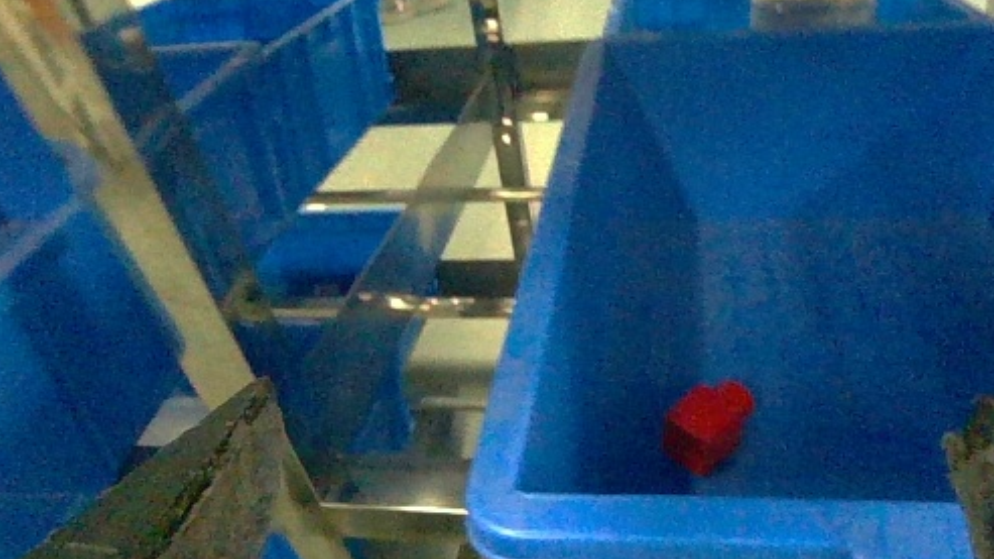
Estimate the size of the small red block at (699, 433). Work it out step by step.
Physical size ≈ 5.8 cm
Edge pixels: (680, 463), (734, 382)
Apparent size = sqrt((734 - 680)^2 + (463 - 382)^2) = 97 px
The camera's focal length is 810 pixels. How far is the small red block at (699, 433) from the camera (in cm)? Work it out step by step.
Depth = focal length * physical size / apparent size = 810 * 5.8 / 97 = 48.4 cm
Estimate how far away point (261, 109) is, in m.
0.75
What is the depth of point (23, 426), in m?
0.44
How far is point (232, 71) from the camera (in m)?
0.67
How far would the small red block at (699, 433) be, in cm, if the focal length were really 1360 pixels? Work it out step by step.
Depth = focal length * physical size / apparent size = 1360 * 5.8 / 97 = 81.3 cm
